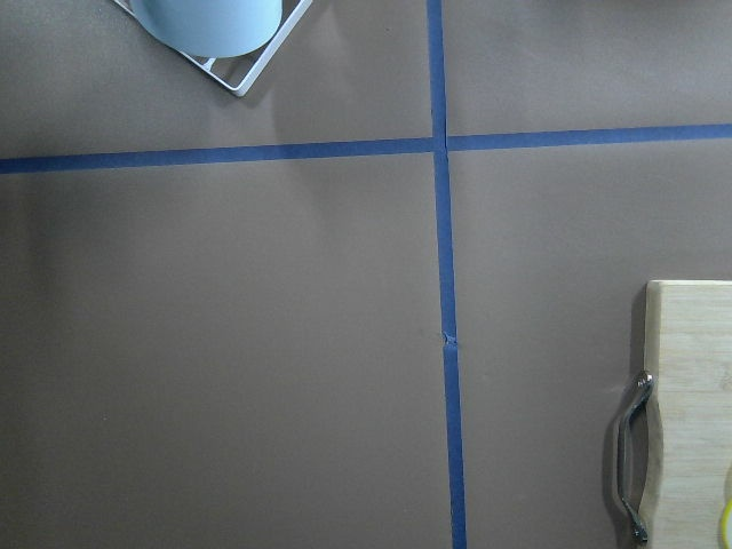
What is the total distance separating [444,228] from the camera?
0.362 metres

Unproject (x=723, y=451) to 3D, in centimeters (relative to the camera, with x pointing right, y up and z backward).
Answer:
(23.8, -11.6, -35.3)

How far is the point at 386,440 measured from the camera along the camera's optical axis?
1.198ft

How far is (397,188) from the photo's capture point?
1.182 ft

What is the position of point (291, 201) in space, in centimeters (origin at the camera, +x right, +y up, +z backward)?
(-5.1, 5.1, -36.0)

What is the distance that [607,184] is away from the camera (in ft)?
1.189

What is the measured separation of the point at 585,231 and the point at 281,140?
0.215 meters

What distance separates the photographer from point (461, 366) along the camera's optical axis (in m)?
0.365

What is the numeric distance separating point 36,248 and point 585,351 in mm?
379

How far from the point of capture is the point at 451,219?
362 mm

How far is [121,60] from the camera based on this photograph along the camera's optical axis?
35.5 centimetres

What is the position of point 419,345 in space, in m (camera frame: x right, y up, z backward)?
(0.036, -0.047, -0.364)

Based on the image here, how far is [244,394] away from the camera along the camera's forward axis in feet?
1.191

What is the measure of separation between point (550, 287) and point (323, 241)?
0.520 feet

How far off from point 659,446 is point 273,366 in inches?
10.42

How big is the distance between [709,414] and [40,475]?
453 millimetres

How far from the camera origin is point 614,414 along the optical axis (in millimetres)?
367

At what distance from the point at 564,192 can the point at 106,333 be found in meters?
0.325
